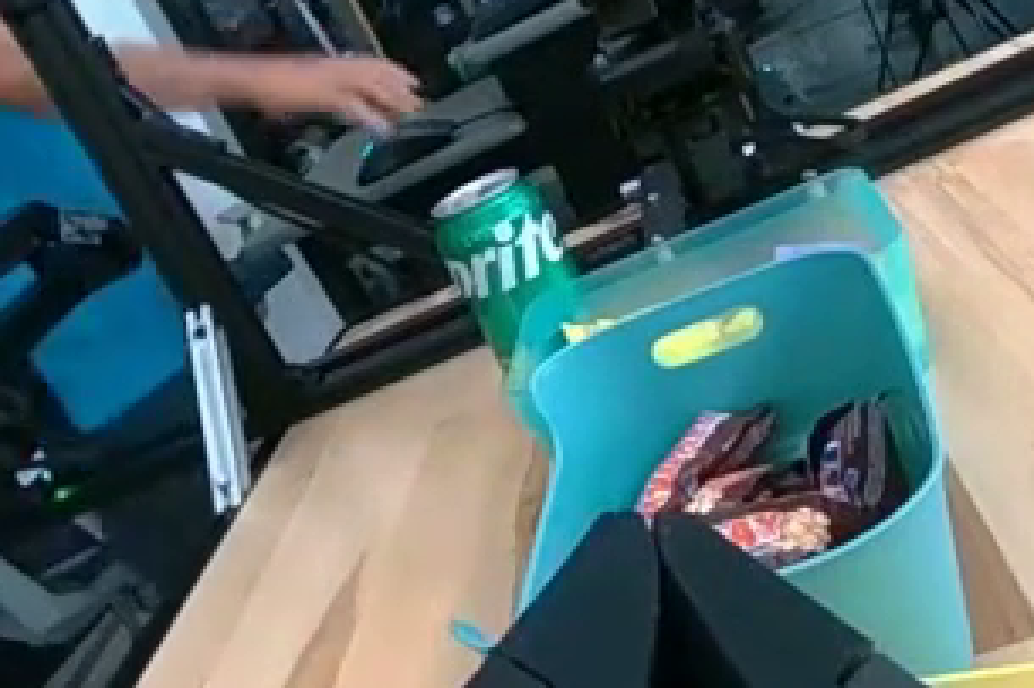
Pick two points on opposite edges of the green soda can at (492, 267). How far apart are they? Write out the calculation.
Actual size ≈ 6.4 cm
Edge pixels: (457, 288), (557, 231)
Size in pixels = √((557 - 457)² + (288 - 231)²) = 115 px
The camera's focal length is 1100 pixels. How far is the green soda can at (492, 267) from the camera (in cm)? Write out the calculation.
Distance = focal length · actual size / size in pixels = 1100 · 6.4 / 115 = 61.2 cm
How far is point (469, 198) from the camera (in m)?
0.619
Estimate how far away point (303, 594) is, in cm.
56.0
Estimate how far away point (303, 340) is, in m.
0.981
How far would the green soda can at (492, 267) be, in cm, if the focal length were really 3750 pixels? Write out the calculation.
Distance = focal length · actual size / size in pixels = 3750 · 6.4 / 115 = 208.7 cm
